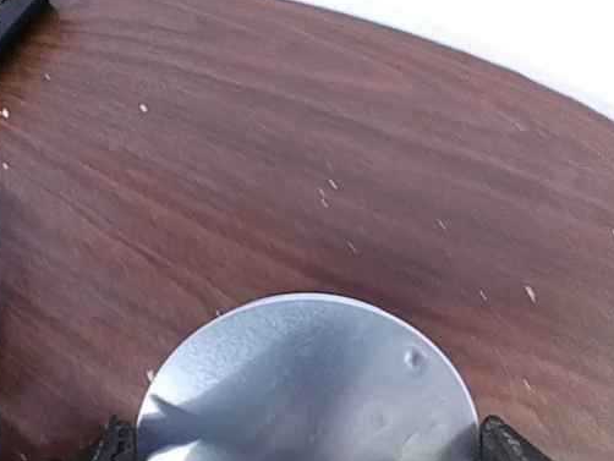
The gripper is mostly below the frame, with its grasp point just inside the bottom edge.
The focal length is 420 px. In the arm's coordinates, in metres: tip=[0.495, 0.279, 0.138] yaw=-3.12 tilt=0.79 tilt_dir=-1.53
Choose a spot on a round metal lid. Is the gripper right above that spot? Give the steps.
Round metal lid: at (307, 406)
Spot straight below the gripper: (307, 448)
Offset right in the picture ≈ 0.000 m
Offset up in the picture ≈ 0.012 m
Picture right, in the arm's axes = (cos(yaw), sin(yaw)) = (cos(-3.12), sin(-3.12)) = (-1.000, -0.022)
Picture up, in the arm's axes = (-sin(yaw), cos(yaw)) = (0.022, -1.000)
Move = offset right × picture right + offset up × picture up = 0.000 × (-1.000, -0.022) + 0.012 × (0.022, -1.000) = (0.000, -0.012) m
Goal = tip + move = (0.495, 0.279) + (0.000, -0.012) = (0.495, 0.267) m
Length of the move = √(0.000² + (-0.012)²) = 0.012 m
Lined up (within 0.02 m)? 0.012 < 0.02, so yes
